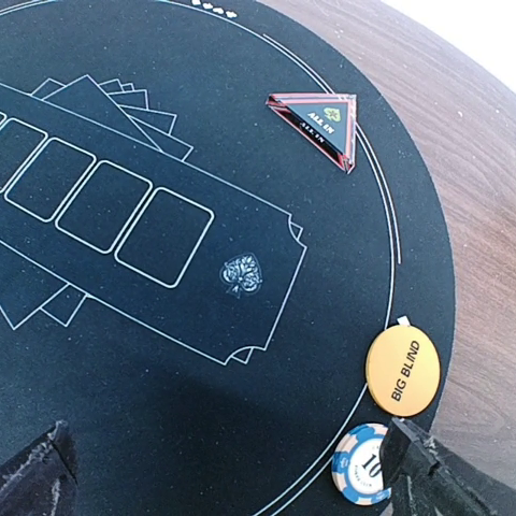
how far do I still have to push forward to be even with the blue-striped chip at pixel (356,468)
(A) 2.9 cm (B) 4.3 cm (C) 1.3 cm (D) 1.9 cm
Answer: (A)
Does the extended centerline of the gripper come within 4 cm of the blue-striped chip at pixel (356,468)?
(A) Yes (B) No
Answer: (B)
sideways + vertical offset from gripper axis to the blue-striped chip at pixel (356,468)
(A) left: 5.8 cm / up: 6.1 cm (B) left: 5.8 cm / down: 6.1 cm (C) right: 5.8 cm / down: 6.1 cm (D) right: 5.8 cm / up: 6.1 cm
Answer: (C)
